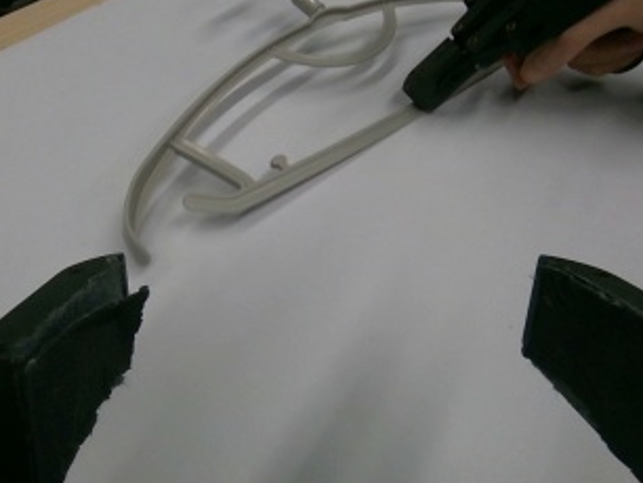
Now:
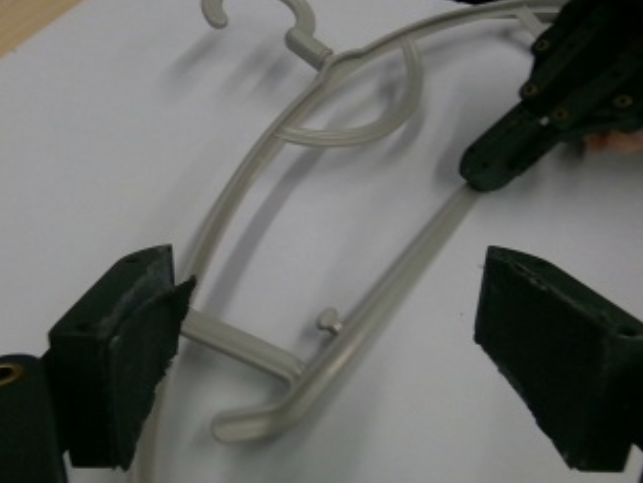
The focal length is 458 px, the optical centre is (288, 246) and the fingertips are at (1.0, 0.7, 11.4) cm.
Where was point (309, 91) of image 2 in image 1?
[299, 28]
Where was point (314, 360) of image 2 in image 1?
[263, 179]
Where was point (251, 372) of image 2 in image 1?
[217, 179]
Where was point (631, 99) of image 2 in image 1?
[515, 23]
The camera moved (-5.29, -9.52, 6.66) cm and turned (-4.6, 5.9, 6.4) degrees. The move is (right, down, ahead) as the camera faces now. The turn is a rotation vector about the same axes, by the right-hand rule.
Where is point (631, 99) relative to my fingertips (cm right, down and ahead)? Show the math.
Match in image 1: (515, 23)
Lens distortion: small
Corrected for the turn = (515, 23) rotated by (4.6, -5.9, -6.4) degrees = (440, -35)
Parallax in x = 440 − 631 = -191 px
Pixels from centre = 440 − 288 = 152 px
Depth = (focal length × move right − pixels from centre × move ahead) ÷ parallax = (458 × (-5.29) − 152 × 6.66) ÷ (-191) = (-2422.82 − 1012.32) ÷ (-191) = -3435.14 ÷ (-191) = 18.0 cm
Right of the camera ≈ 13.7 cm
Down from the camera ≈ -5.8 cm
From the fingertips = (right, down, depth) − fingertips = (13.7, -5.8, 18.0) − (1.0, 0.7, 11.4) = (12.7, -6.5, 6.6) cm
If I closed now, would that point be between the fingertips? no
